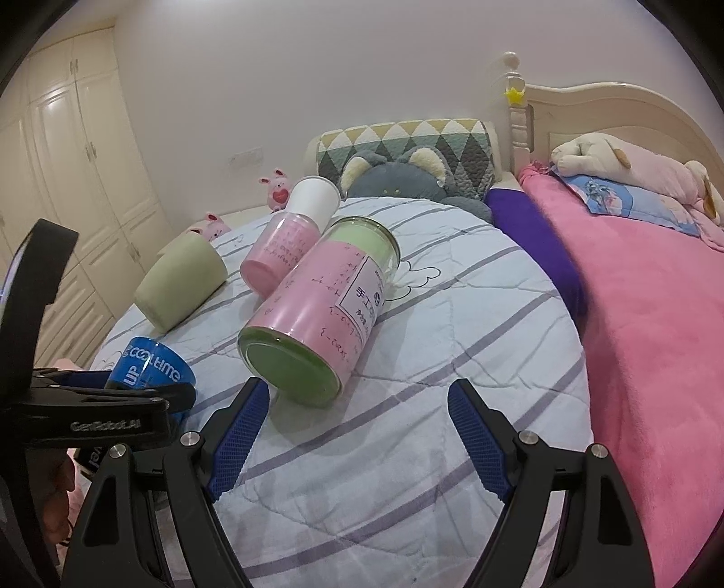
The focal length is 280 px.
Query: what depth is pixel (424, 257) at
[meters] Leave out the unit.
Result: 0.264
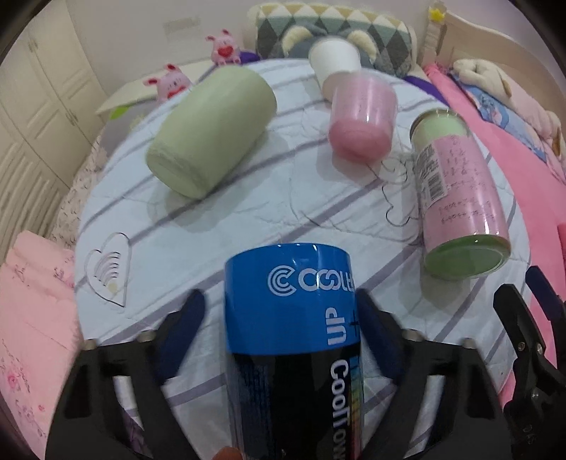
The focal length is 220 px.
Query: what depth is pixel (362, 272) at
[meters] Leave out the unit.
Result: 0.136
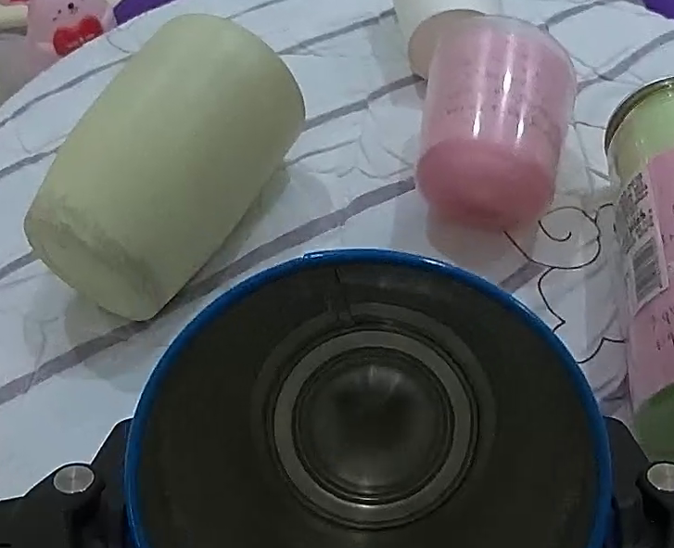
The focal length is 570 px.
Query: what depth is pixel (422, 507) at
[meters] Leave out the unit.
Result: 0.117
